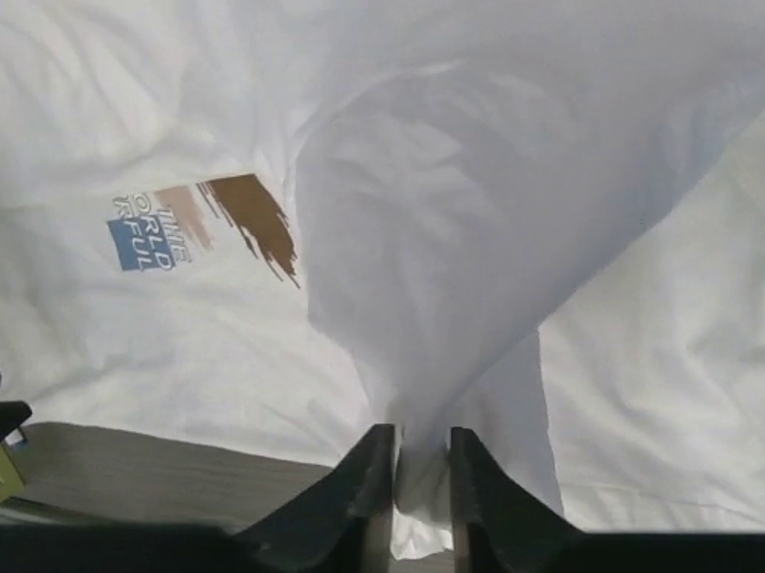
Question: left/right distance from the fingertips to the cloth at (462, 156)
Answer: right: 1.4 centimetres

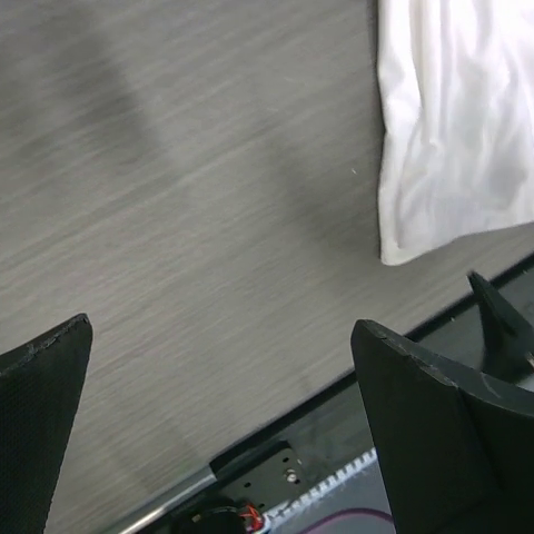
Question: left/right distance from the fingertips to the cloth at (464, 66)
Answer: right: 14.8 centimetres

